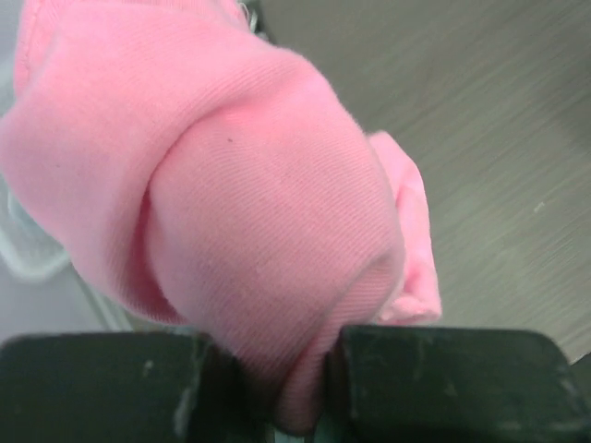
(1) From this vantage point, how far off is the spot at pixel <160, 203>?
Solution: 7.7cm from the camera.
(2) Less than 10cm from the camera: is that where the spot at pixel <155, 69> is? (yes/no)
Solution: yes
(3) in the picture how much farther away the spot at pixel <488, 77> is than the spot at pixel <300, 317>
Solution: Just about 45.8cm.
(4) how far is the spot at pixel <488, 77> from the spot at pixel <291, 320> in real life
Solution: 58.8cm
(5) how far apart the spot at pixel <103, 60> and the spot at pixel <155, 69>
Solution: Estimated: 1.3cm.
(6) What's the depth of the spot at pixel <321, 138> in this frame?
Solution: Approximately 8.4cm.
